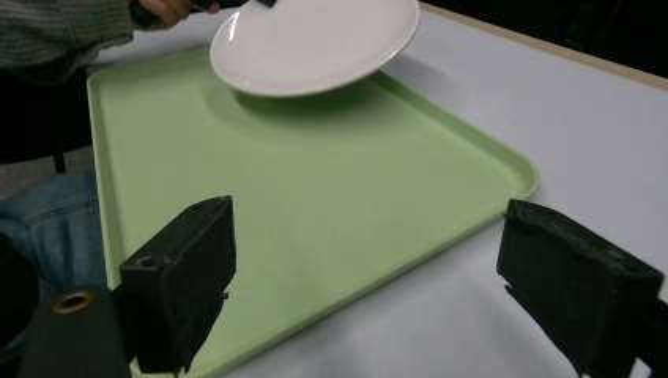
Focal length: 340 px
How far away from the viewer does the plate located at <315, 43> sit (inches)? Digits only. 13.4
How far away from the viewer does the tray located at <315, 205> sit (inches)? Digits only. 9.2
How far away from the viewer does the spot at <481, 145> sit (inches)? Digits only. 10.6
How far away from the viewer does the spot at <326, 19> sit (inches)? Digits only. 13.9
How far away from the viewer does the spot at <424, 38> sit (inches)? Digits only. 18.0
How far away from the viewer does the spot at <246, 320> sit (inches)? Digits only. 6.9
